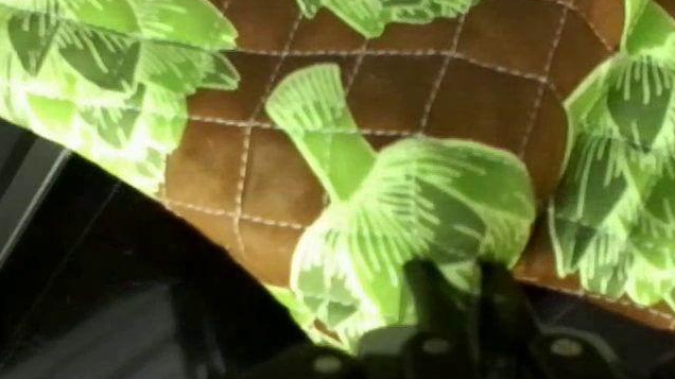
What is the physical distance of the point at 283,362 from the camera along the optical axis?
0.12 metres

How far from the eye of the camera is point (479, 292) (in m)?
0.16

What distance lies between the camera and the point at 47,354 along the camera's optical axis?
2.030ft

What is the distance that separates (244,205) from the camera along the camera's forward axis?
17.7 centimetres

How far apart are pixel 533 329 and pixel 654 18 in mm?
99

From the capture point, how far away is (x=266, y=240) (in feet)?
0.58

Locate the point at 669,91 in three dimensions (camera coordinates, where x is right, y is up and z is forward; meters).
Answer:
(0.079, 0.023, 0.188)

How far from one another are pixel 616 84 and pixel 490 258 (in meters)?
0.06

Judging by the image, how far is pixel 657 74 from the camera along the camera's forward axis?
0.19 m

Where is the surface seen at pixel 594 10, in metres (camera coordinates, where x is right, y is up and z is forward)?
(0.062, 0.043, 0.191)

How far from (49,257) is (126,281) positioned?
0.764 ft

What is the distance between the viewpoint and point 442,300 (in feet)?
0.49

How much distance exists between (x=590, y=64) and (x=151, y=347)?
0.46m

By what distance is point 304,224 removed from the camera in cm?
17.4

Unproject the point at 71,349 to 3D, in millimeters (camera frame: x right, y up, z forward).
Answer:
(-210, -127, 605)

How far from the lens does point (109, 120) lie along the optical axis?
0.614 ft
